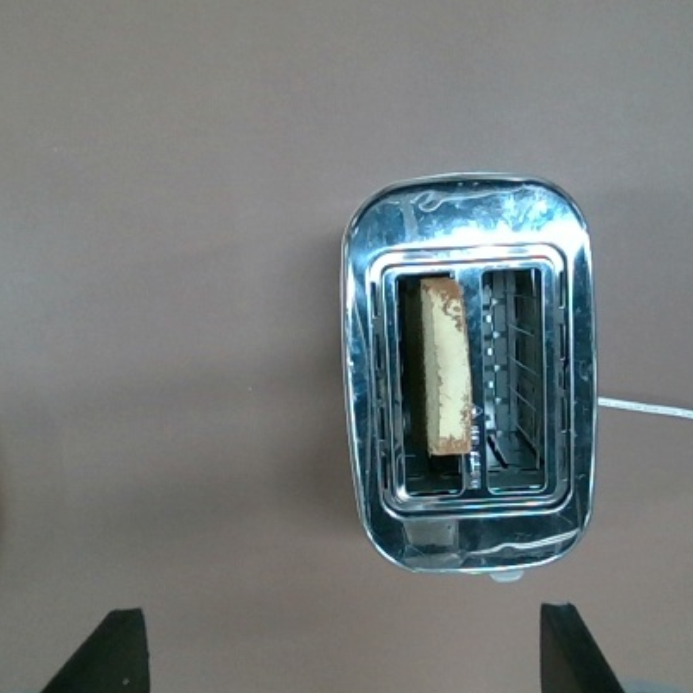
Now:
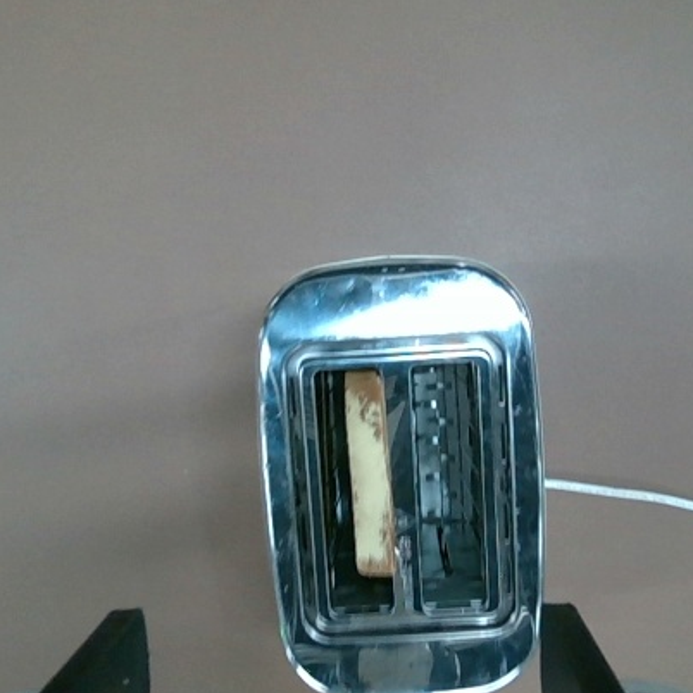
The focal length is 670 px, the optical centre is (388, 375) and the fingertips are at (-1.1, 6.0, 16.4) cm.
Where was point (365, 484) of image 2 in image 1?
[449, 369]
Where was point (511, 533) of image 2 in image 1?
[567, 423]
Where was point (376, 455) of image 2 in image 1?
[458, 344]
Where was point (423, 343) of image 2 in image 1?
[493, 251]
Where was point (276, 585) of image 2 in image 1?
[357, 468]
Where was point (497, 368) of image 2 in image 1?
[558, 274]
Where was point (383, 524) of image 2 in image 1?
[463, 405]
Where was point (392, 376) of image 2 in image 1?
[465, 281]
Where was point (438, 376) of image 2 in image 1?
[493, 293]
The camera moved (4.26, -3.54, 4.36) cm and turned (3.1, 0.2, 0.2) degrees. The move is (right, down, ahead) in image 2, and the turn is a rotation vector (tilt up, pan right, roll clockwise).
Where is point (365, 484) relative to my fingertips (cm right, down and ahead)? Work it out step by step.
In image 1: (449, 369)
Lens distortion: small
Without the rotation = (449, 369) rotated by (-3.1, -0.2, -0.2) degrees = (447, 405)
Disparity in x = 447 - 365 = 82 px
Pixels from centre = 447 - 388 = 59 px
Depth = (focal length * move right - pixels from centre * move ahead) / disparity = (670 * 4.26 - 59 * 4.36) / 82 = (2854.2 - 257.24) / 82 = 2596.96 / 82 = 31.7 cm
Right of the camera = (x - centre x) * depth / focal length = (365 - 388) * 31.7 / 670 = -1.1 cm
Down from the camera = (y - centre y) * depth / focal length = (484 - 375) * 31.7 / 670 = 5.2 cm
From the fingertips = (right, down, depth) - fingertips = (-1.1, 5.2, 31.7) - (-1.1, 6.0, 16.4) = (0.0, -0.8, 15.3) cm
Between the fingers? no
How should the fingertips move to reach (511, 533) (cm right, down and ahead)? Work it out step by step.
In image 1: (567, 423)
Lens distortion: small
Without the rotation = (567, 423) rotated by (-3.1, -0.2, -0.2) degrees = (566, 459)
Disparity in y = 459 - 533 = -74 px
Pixels from centre = 459 - 375 = 84 px
Depth = (focal length * move down - pixels from centre * move ahead) / disparity = (670 * (-3.54) - 84 * 4.36) / (-74) = (-2371.8 - 366.24) / (-74) = -2738.04 / (-74) = 37.0 cm
Right of the camera = (x - centre x) * depth / focal length = (511 - 388) * 37.0 / 670 = 6.8 cm
Down from the camera = (y - centre y) * depth / focal length = (533 - 375) * 37.0 / 670 = 8.7 cm
From the fingertips = (right, down, depth) - fingertips = (6.8, 8.7, 37.0) - (-1.1, 6.0, 16.4) = (7.9, 2.7, 20.6) cm
Between the fingers? no
